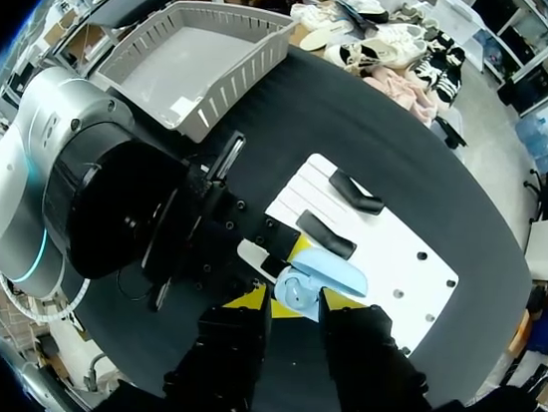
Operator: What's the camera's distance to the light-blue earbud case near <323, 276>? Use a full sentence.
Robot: The range from the camera to the light-blue earbud case near <323, 276> is 0.108 m.
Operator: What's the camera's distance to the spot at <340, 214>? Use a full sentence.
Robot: The range from the camera to the spot at <340, 214> is 0.245 m.
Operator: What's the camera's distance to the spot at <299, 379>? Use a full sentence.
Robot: The range from the camera to the spot at <299, 379> is 0.223 m.
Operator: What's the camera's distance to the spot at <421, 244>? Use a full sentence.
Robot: The range from the camera to the spot at <421, 244> is 0.230 m.
